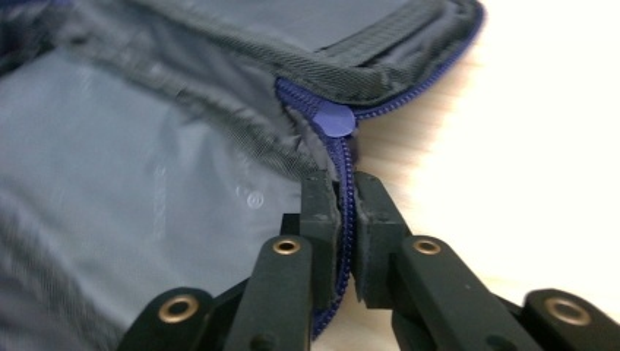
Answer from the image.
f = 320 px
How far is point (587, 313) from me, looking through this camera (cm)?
5.4
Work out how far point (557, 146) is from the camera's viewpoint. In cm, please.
12.8
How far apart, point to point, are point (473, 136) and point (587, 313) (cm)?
9.5
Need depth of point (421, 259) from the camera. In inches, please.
2.6
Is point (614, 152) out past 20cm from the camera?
No
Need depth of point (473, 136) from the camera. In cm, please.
13.7
